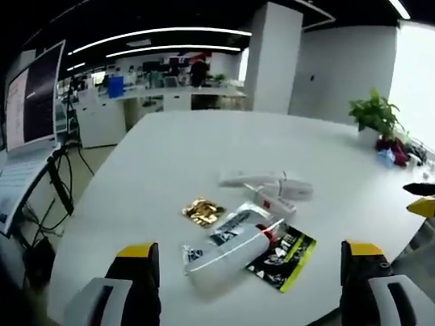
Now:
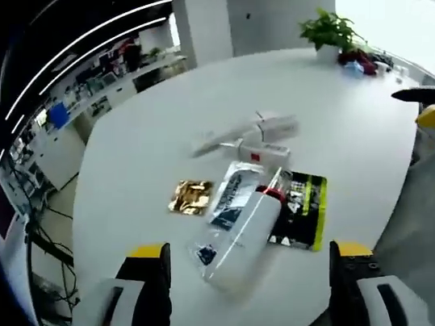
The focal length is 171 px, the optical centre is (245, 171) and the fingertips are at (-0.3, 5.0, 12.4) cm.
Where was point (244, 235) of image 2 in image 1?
[233, 254]
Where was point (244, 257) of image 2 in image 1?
[224, 267]
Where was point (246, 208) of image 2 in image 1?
[241, 235]
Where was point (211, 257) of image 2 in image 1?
[196, 258]
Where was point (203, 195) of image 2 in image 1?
[214, 215]
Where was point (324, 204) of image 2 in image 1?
[305, 260]
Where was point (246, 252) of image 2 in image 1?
[228, 265]
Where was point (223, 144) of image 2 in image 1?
[246, 185]
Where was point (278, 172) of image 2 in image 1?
[279, 222]
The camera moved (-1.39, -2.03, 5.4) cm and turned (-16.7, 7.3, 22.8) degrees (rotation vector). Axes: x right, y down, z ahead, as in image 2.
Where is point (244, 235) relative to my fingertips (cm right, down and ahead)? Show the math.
In image 1: (233, 254)
Lens distortion: too large to triangulate
Depth by eye ≈ 17.3 cm
Right of the camera ≈ -0.1 cm
Down from the camera ≈ 6.7 cm
From the fingertips = (right, down, depth) - fingertips = (-0.1, 6.7, 17.3) - (-0.3, 5.0, 12.4) = (0.2, 1.7, 4.9) cm
Between the fingers? no
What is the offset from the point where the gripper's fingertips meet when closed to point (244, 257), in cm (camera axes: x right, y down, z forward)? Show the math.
In image 1: (224, 267)
Lens distortion: too large to triangulate
Depth by eye ≈ 16.5 cm
Right of the camera ≈ -0.2 cm
Down from the camera ≈ 9.0 cm
From the fingertips = (right, down, depth) - fingertips = (-0.2, 9.0, 16.5) - (-0.3, 5.0, 12.4) = (0.1, 4.0, 4.1) cm
Between the fingers? no
